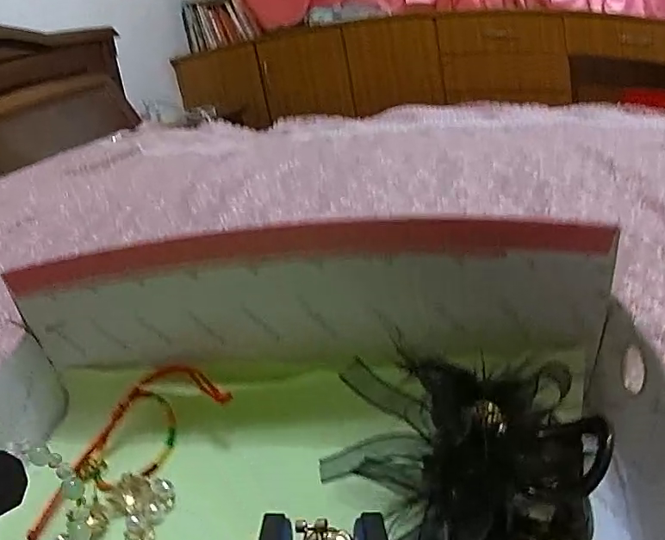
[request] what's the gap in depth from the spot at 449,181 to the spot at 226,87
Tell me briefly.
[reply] Something like 69 inches.
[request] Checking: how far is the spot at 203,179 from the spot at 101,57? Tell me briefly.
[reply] approx 57 inches
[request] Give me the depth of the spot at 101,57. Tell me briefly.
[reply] Roughly 66 inches.
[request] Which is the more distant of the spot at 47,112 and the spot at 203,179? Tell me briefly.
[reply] The spot at 47,112 is the farther one.
